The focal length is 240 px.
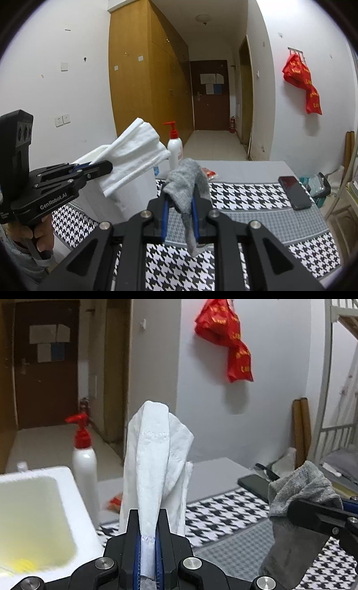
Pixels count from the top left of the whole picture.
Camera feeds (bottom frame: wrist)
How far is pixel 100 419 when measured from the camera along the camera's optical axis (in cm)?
300.2

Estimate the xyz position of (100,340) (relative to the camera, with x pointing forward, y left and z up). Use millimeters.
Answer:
(2726, 949, 1331)

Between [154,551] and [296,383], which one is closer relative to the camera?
[154,551]

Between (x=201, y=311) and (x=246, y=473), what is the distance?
42.98 inches

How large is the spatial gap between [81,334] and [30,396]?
4.102 ft

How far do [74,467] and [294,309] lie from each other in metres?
2.352

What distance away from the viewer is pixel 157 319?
1532 mm

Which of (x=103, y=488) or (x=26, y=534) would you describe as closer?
(x=26, y=534)

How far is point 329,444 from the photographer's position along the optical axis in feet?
5.144

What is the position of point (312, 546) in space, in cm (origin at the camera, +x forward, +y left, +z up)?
(15.6, -10.9, -7.8)

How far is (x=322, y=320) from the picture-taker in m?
1.901

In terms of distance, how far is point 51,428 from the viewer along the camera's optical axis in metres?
3.326

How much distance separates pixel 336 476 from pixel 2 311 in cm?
336.0

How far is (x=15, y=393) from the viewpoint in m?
2.977

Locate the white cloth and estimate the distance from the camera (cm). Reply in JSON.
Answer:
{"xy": [159, 470], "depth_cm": 12.7}

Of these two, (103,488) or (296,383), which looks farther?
(296,383)

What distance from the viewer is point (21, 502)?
8.77 inches

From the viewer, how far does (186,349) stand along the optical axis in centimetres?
138.0
